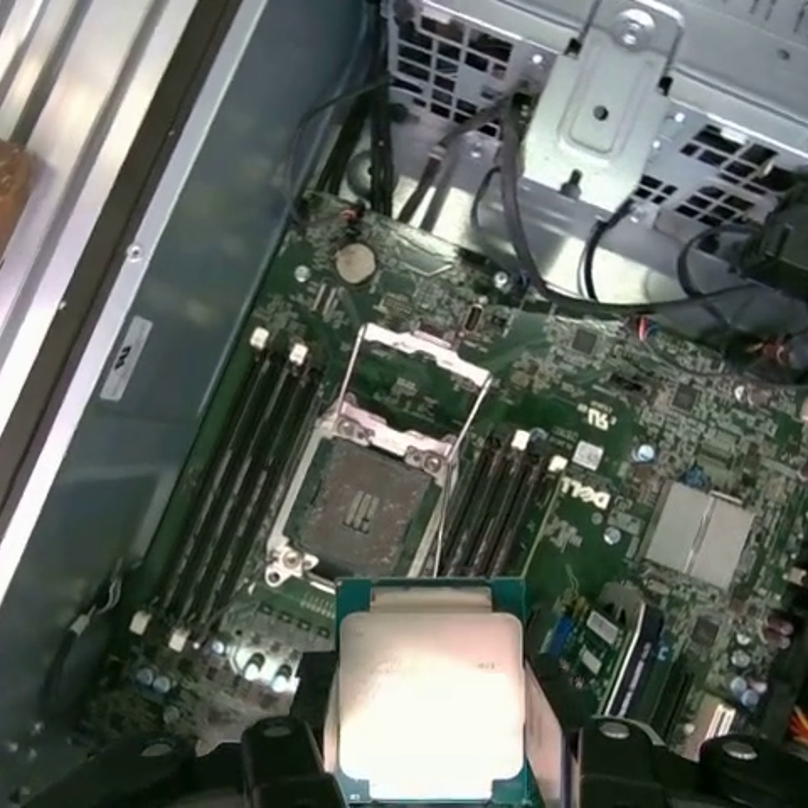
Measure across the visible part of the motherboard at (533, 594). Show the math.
True size ~ 30.7 cm
Edges: (191, 458), (768, 688)
Size in the image = sqrt((768 - 191)**2 + (688 - 458)**2) = 621 px
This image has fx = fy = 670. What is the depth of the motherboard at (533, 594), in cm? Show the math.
Depth = focal length * true size / size in the image = 670 * 30.7 / 621 = 33.1 cm
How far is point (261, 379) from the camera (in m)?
0.335
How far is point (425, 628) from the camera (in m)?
0.152
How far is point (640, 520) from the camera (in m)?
0.335
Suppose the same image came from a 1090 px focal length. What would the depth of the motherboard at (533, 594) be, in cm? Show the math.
Depth = focal length * true size / size in the image = 1090 * 30.7 / 621 = 53.9 cm
